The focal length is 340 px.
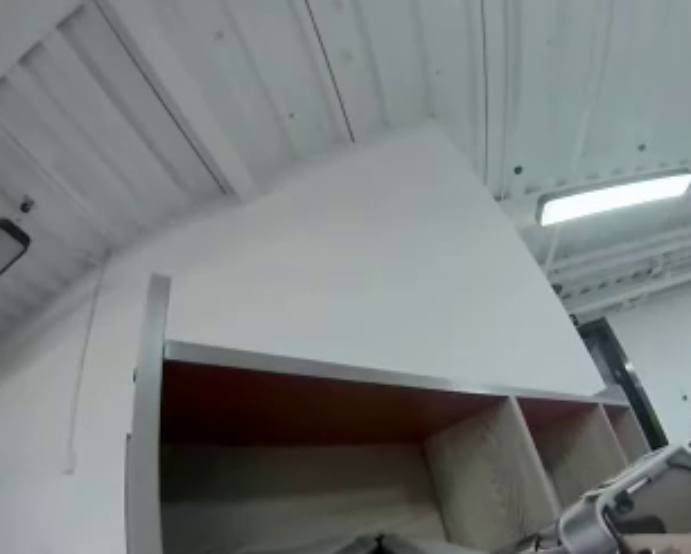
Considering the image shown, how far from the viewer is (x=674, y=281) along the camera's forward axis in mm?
2852

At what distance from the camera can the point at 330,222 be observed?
140.5 centimetres

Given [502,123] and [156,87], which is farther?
[502,123]

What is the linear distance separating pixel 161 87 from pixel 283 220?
82.2cm

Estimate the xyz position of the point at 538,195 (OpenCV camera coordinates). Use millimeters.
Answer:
(1294, -609, 2187)

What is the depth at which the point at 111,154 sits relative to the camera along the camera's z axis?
5.085 ft

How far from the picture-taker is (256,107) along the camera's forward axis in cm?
157.6

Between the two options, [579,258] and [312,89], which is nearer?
[312,89]

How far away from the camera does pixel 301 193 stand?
1.601 meters

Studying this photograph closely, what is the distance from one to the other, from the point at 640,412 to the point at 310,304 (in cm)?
357.4

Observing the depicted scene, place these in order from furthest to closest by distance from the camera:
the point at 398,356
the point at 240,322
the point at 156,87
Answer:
the point at 156,87 > the point at 240,322 > the point at 398,356

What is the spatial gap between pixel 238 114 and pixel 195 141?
0.248 m

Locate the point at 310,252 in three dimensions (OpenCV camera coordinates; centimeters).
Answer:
(-13.3, -9.7, 133.1)

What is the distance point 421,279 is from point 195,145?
1297 mm

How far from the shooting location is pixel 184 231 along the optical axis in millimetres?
1743

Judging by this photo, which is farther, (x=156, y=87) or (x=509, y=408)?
(x=156, y=87)

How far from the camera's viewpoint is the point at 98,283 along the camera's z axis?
178.2cm

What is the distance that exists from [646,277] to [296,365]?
4.341 m

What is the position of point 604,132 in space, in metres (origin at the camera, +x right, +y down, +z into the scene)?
(1.586, -1.012, 1.857)

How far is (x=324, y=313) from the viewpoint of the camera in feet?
3.702

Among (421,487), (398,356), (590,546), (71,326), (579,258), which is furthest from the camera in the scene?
(579,258)

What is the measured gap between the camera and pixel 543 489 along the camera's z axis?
9.13 inches

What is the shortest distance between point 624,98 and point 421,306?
199.9 centimetres
